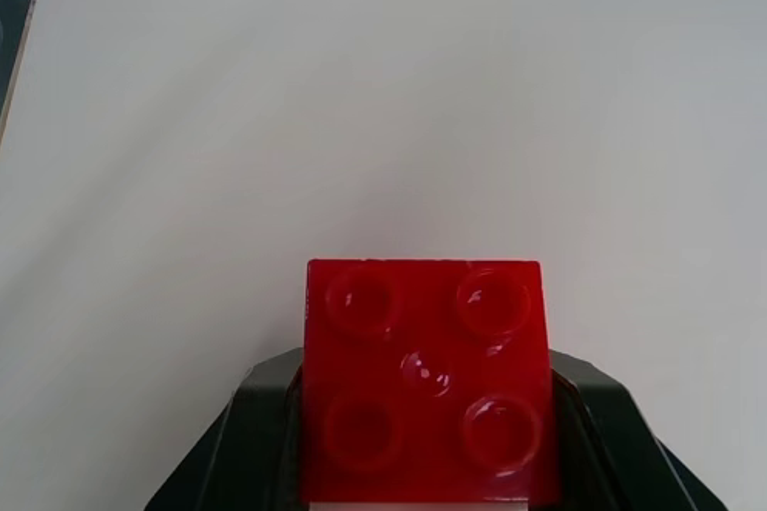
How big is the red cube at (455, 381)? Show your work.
Physical span ≈ 3.1 cm
Endpoints: (303, 381), (550, 381)
Span in the image = 550 - 303 = 247 px
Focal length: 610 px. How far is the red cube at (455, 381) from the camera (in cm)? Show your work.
Distance from the camera = focal length · physical span / span in the image = 610 · 3.1 / 247 = 7.7 cm
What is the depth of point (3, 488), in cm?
9.8
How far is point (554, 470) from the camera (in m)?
0.07
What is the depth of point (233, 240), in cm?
11.9
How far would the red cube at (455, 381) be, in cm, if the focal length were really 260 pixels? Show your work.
Distance from the camera = focal length · physical span / span in the image = 260 · 3.1 / 247 = 3.3 cm
